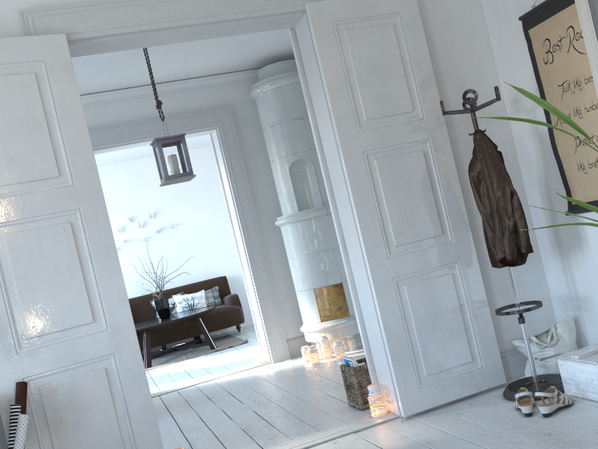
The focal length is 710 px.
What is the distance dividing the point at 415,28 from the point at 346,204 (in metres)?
1.09

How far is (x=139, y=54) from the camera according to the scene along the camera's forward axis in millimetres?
5693

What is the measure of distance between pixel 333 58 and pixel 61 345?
2.05 metres

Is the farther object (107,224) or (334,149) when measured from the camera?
(334,149)

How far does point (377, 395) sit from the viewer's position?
401 cm

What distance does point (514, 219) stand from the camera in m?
3.66

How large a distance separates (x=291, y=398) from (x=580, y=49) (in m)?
3.02

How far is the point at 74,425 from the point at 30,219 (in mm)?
986

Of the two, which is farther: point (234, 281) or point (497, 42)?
point (234, 281)

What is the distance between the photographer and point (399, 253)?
3.93 metres

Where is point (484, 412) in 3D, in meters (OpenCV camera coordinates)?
(0.97, 0.98, 3.66)

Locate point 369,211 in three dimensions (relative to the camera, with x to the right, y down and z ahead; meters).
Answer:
(0.39, -0.07, 3.90)

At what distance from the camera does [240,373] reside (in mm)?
6688

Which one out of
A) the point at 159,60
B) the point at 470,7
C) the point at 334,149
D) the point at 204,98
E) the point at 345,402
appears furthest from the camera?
the point at 204,98

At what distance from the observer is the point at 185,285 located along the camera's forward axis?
10.4 metres

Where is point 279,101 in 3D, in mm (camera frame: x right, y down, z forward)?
(-178, -1126, 6538)

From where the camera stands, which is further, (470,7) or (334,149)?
(470,7)

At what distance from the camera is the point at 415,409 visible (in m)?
3.87

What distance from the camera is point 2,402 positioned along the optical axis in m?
3.23

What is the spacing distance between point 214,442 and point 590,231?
8.33ft

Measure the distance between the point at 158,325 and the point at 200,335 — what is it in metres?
2.09

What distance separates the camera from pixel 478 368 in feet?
13.1

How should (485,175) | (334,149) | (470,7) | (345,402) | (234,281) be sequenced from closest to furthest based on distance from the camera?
1. (485,175)
2. (334,149)
3. (470,7)
4. (345,402)
5. (234,281)
